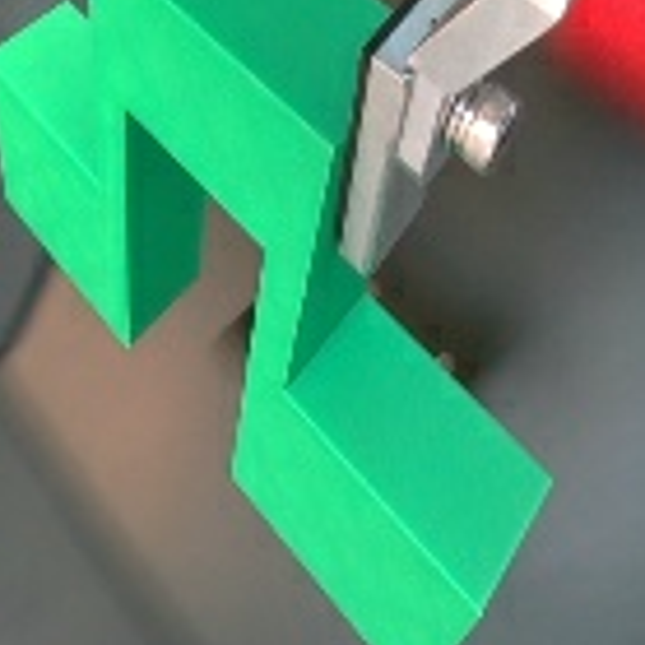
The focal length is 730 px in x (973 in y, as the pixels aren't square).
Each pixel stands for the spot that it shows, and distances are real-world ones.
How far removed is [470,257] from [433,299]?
0.05 m

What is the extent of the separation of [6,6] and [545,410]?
0.37 m

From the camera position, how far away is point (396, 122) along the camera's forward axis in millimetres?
106

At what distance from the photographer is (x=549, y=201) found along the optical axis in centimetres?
40.0

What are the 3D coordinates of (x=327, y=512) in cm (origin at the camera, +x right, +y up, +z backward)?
(0.0, -3.1, -16.5)

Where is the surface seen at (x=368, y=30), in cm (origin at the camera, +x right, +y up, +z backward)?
(0.8, 3.9, -13.0)

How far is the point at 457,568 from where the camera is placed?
0.15 m

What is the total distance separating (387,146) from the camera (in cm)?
11.0

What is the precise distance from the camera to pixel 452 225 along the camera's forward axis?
0.41 m

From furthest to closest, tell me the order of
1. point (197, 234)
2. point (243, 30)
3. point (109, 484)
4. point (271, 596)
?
point (109, 484), point (271, 596), point (197, 234), point (243, 30)

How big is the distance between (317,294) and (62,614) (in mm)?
376

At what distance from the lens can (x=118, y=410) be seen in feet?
1.58

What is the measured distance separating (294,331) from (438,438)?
0.04 meters

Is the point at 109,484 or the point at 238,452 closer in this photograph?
the point at 238,452

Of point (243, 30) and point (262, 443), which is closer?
point (243, 30)

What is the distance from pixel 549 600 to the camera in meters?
0.40

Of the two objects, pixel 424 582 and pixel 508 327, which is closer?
pixel 424 582

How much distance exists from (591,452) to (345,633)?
0.15 m

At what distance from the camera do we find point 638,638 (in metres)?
0.39

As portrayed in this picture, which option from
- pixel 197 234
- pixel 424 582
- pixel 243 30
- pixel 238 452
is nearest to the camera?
pixel 243 30

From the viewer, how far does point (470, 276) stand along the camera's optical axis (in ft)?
1.35

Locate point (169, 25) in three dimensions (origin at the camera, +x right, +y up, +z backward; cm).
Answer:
(-2.8, 4.1, -12.8)
